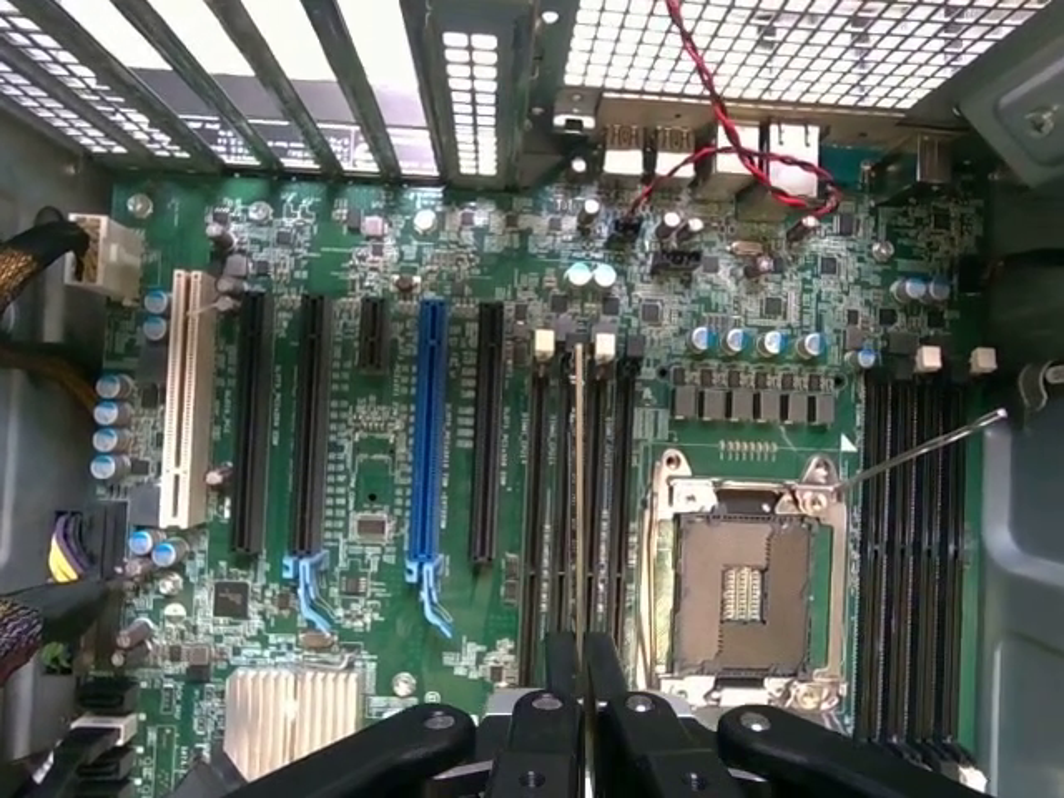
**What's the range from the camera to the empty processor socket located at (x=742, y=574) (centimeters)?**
23.9

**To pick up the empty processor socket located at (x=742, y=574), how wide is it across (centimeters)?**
4.9

